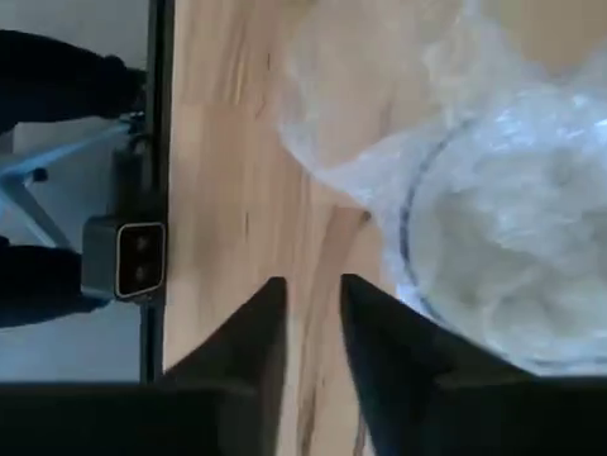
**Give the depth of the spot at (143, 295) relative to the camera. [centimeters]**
24.9

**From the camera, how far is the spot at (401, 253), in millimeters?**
236

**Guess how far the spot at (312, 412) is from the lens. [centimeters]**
25.7

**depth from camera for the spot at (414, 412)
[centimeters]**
6.7

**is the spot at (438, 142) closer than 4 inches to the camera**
no

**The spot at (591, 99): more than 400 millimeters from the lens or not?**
no

